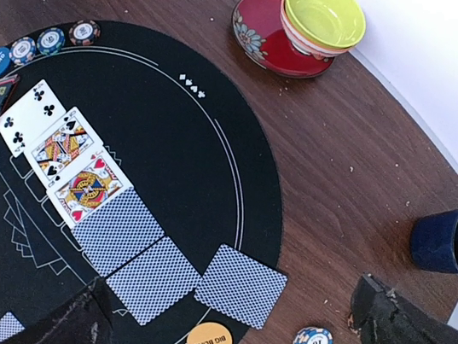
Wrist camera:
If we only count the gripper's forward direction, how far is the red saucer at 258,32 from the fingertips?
~35.3 centimeters
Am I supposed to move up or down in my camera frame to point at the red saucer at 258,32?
Up
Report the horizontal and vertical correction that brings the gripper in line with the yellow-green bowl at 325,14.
13.0 centimeters right, 10.8 centimeters up
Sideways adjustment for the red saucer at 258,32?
3.7 centimeters right
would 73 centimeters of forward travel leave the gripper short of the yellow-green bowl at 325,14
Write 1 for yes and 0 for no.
0
